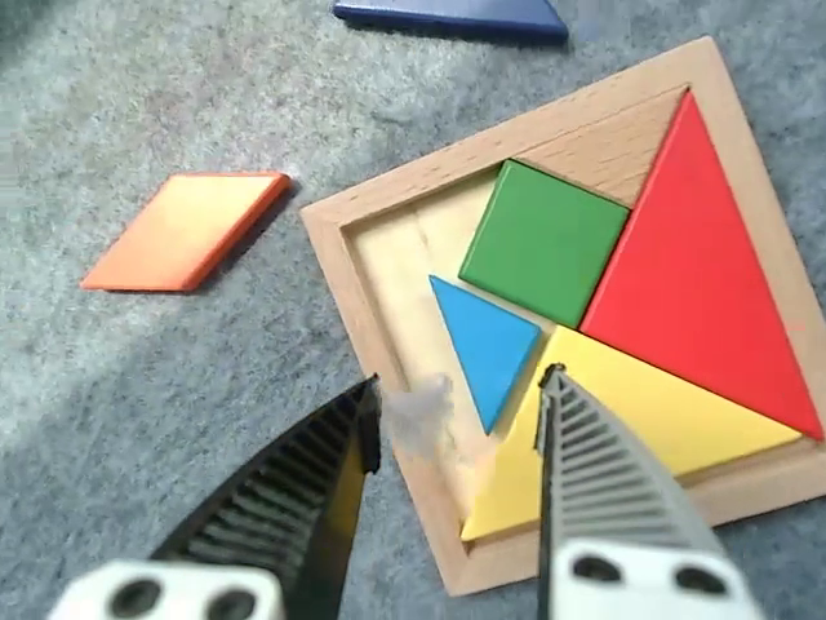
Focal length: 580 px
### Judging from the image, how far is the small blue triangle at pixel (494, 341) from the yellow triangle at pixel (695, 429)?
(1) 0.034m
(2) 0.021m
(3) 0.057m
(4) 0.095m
(3)

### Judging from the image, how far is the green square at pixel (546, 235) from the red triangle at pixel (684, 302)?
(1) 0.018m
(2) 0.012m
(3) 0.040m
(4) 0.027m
(3)

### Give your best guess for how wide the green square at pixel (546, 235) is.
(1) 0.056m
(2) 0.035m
(2)

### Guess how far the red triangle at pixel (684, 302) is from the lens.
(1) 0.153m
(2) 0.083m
(1)

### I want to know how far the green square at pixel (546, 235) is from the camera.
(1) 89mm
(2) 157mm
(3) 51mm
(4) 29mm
(2)

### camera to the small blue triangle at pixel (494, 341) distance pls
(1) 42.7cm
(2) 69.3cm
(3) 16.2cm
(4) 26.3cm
(3)

